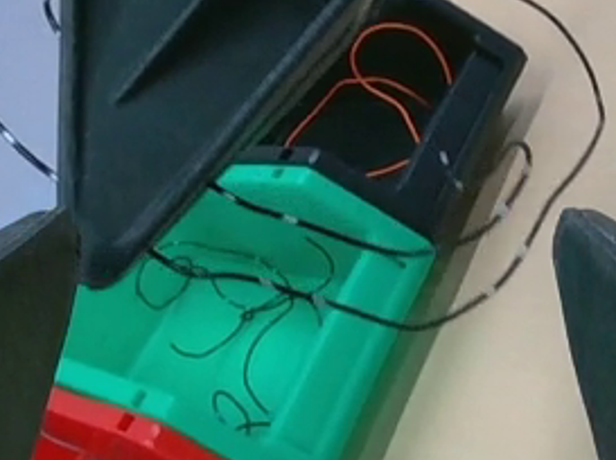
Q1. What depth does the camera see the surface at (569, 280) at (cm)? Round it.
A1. 14 centimeters

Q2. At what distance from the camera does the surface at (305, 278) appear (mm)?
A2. 451 millimeters

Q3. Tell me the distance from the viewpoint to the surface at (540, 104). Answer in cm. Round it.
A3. 45 centimeters

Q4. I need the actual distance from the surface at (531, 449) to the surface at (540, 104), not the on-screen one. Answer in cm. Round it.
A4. 19 centimeters

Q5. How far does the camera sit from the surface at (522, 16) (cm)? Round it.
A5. 50 centimeters

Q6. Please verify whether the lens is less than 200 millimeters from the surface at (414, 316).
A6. no

